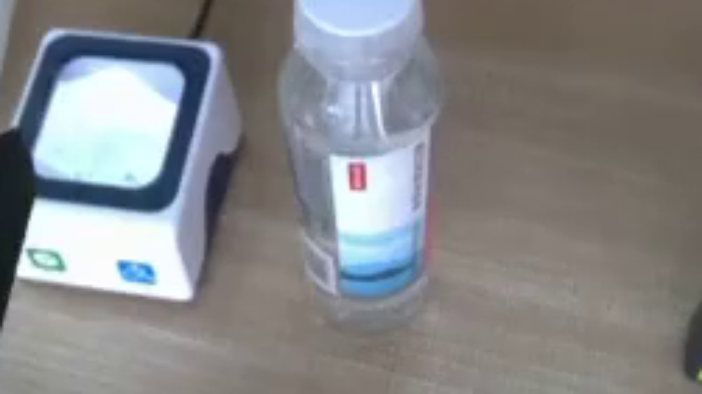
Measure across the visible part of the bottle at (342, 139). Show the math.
Actual size ≈ 4.9 cm
Endpoints: (286, 139), (429, 139)
Size in pixels = 429 - 286 = 143 px
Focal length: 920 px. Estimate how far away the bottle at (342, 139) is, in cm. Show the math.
Distance from the camera = focal length × actual size / size in pixels = 920 × 4.9 / 143 = 31.5 cm
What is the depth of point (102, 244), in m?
0.421
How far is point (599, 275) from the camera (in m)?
0.452
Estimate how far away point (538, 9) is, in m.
0.535
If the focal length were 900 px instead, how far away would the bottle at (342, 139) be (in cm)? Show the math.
Distance from the camera = focal length × actual size / size in pixels = 900 × 4.9 / 143 = 30.8 cm
